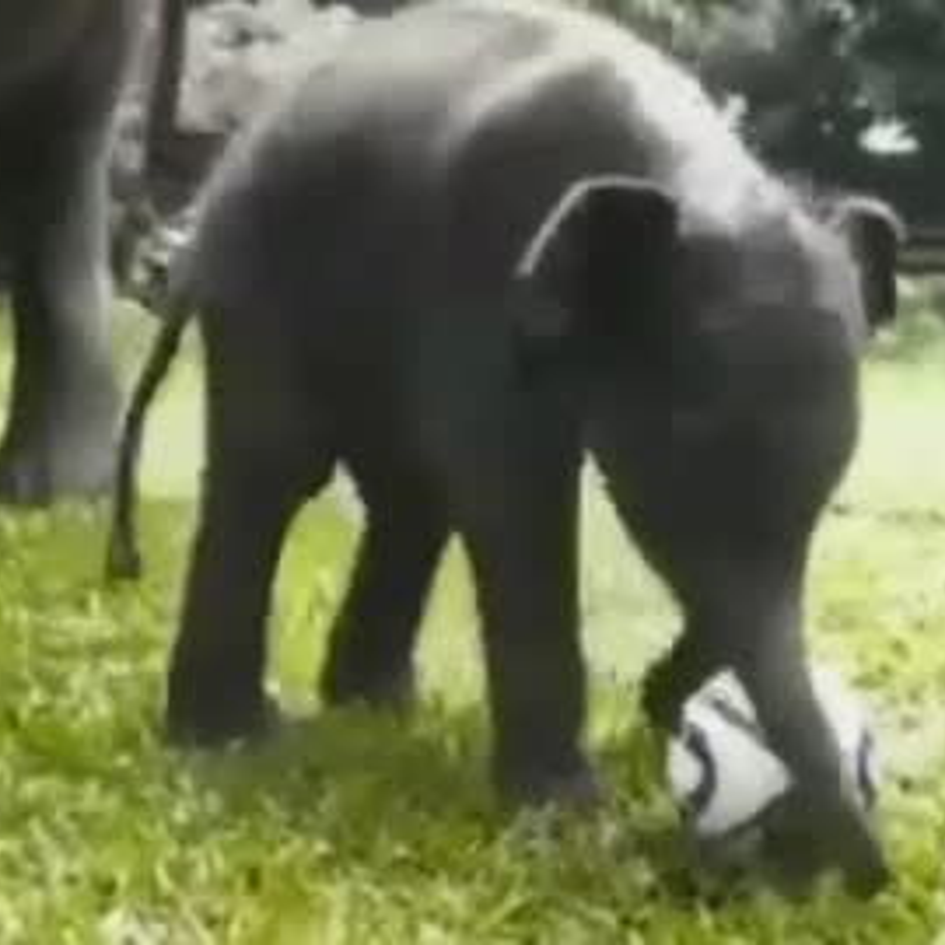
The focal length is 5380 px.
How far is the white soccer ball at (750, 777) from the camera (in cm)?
526.8
